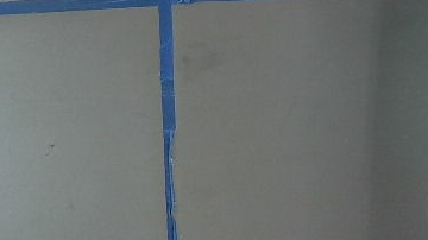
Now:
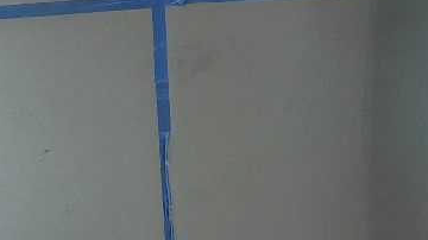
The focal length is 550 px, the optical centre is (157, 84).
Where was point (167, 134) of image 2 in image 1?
[171, 132]
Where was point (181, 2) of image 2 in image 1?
[188, 1]
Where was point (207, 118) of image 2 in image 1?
[211, 116]
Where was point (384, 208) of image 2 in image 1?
[386, 209]
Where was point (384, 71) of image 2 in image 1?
[388, 73]
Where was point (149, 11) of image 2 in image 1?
[156, 9]
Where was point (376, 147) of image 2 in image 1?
[378, 149]
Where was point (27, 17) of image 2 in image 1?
[36, 12]
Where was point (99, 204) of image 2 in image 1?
[102, 200]
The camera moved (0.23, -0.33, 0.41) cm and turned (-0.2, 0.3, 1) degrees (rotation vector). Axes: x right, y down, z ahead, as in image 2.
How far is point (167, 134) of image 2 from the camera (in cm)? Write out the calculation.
Match in image 1: (171, 132)
Lens distortion: small
Without the rotation = (171, 132) rotated by (0.2, -0.3, -1) degrees = (169, 130)
Disparity in y = 130 − 134 = -4 px, too small to triangulate
Depth ≈ 43.2 cm
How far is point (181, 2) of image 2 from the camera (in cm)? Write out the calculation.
Match in image 1: (188, 1)
Lens distortion: small
Without the rotation = (188, 1) rotated by (0.2, -0.3, -1) degrees = (184, -1)
Disparity in x = 184 − 181 = 3 px, too small to triangulate
Depth ≈ 41.2 cm
